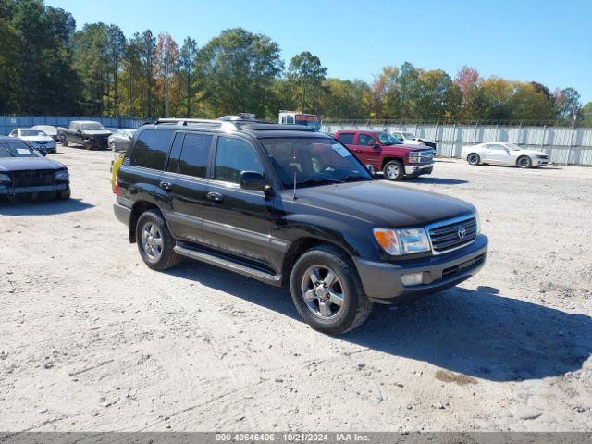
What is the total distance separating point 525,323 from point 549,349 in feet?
1.82

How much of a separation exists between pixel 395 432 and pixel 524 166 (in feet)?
86.0

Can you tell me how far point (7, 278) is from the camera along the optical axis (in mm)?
5879

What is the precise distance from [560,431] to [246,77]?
7443 centimetres

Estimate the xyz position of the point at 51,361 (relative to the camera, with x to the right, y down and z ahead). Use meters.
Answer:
(-2.01, 1.14, 3.90)

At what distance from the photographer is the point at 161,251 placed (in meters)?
6.14

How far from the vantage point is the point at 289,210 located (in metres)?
4.57

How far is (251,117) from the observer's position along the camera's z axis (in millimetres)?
6578

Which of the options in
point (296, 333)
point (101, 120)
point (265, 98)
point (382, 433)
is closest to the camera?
point (382, 433)

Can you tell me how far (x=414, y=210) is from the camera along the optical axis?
171 inches

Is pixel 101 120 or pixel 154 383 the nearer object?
pixel 154 383

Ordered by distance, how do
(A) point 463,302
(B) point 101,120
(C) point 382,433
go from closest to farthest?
(C) point 382,433
(A) point 463,302
(B) point 101,120

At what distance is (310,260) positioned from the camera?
442 cm

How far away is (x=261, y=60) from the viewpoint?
7362 centimetres

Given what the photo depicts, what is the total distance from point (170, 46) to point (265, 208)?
262 ft

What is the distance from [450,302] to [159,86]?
3234 inches

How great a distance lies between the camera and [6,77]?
6562cm

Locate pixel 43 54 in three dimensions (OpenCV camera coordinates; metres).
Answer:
(-35.71, -23.78, 67.25)

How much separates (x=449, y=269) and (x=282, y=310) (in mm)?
1799

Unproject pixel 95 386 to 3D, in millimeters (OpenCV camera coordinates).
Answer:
(-1498, 1228, 3551)

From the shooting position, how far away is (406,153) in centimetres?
1697

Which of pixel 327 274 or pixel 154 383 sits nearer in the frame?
pixel 154 383

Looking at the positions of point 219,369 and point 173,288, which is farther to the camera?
point 173,288
